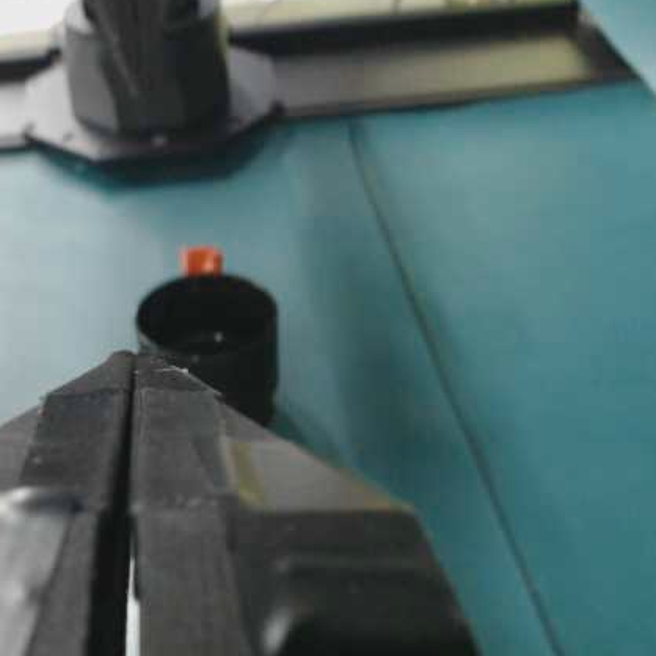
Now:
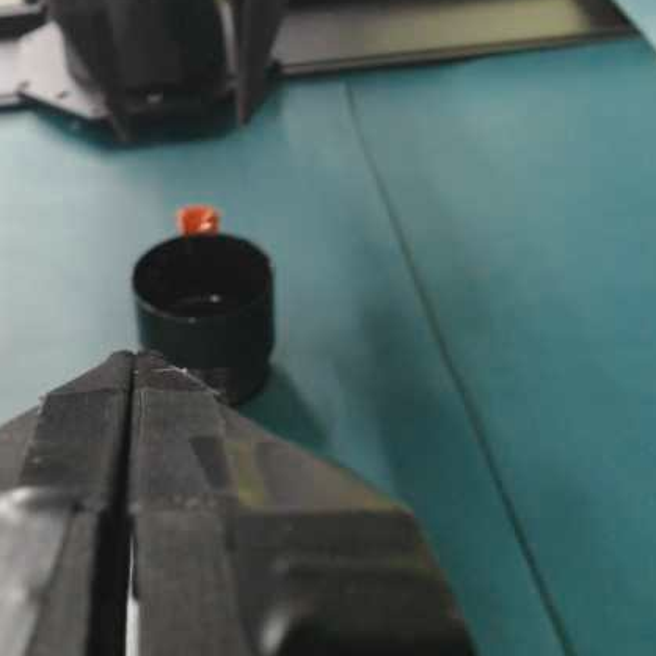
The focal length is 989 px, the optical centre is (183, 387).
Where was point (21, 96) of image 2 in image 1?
[26, 138]
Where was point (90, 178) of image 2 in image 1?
[94, 217]
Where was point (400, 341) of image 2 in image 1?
[403, 380]
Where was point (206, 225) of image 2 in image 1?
[209, 265]
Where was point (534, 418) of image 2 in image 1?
[537, 456]
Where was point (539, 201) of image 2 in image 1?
[539, 242]
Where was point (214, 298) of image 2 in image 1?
[217, 337]
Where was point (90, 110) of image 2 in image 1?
[95, 151]
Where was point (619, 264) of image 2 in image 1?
[620, 304]
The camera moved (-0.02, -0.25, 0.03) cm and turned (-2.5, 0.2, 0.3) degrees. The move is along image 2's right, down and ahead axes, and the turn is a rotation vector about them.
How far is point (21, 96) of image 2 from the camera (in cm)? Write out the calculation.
In image 1: (26, 138)
Lens distortion: small
With the camera's turn undone = (26, 138) rotated by (2.5, -0.2, -0.3) degrees = (19, 92)
Disparity in y = 92 - 96 = -4 px, too small to triangulate
Depth: about 79.5 cm
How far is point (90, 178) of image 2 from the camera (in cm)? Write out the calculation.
In image 1: (94, 217)
Lens distortion: small
With the camera's turn undone = (94, 217) rotated by (2.5, -0.2, -0.3) degrees = (89, 173)
Disparity in y = 173 - 178 = -5 px, too small to triangulate
Depth: about 70.0 cm
